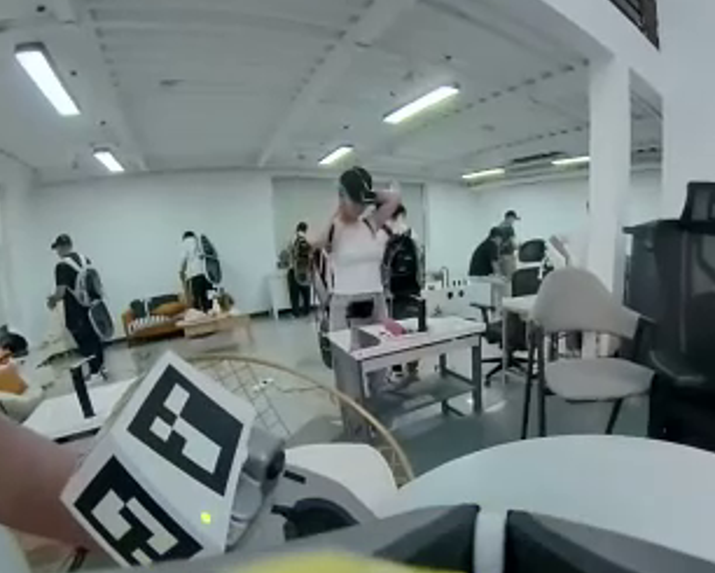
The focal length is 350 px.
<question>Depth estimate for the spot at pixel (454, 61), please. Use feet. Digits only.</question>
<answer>9.8</answer>
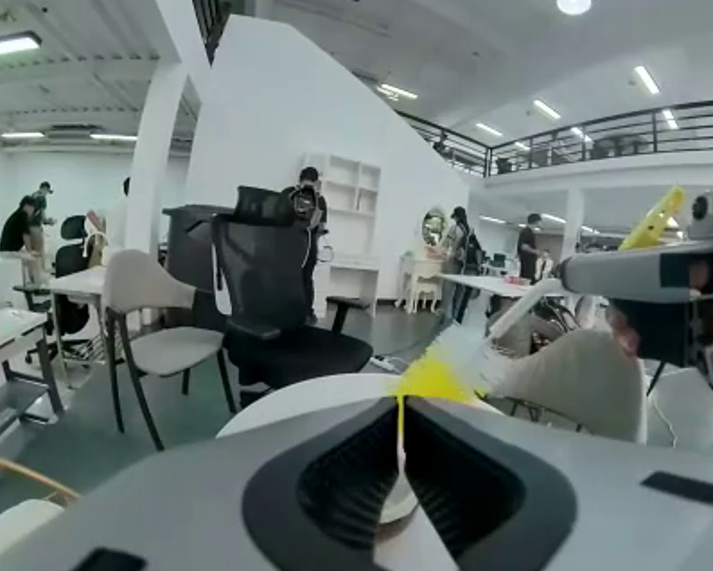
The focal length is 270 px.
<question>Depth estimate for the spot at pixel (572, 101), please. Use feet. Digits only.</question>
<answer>16.0</answer>
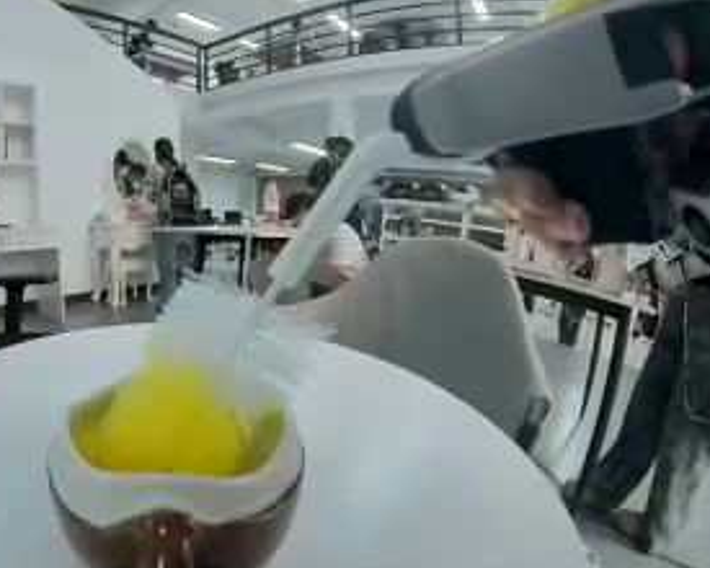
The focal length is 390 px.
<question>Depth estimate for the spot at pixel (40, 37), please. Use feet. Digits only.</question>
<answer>7.7</answer>
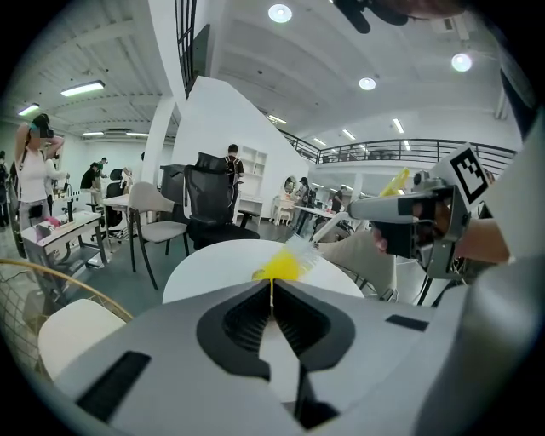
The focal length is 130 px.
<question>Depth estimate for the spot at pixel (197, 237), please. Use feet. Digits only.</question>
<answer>2.9</answer>
